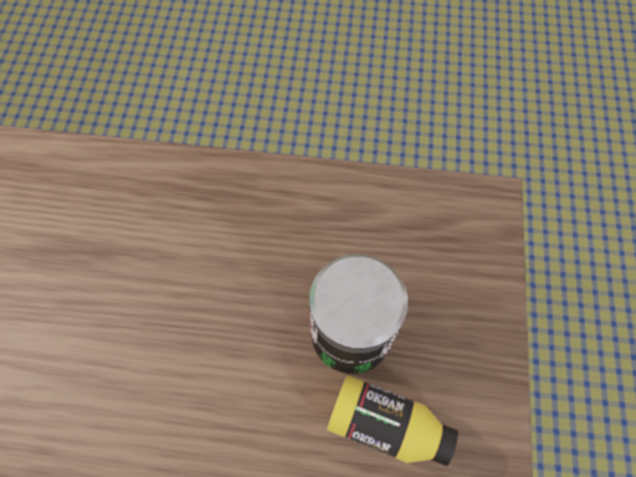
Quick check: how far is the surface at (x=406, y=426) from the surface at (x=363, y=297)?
4.4 inches.
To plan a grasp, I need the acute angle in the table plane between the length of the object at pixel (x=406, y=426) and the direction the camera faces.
69 degrees.
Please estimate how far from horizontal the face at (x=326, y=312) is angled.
1 degree.
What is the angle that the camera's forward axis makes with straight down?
24 degrees.
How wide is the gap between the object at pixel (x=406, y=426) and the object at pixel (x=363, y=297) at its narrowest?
0.2 inches.
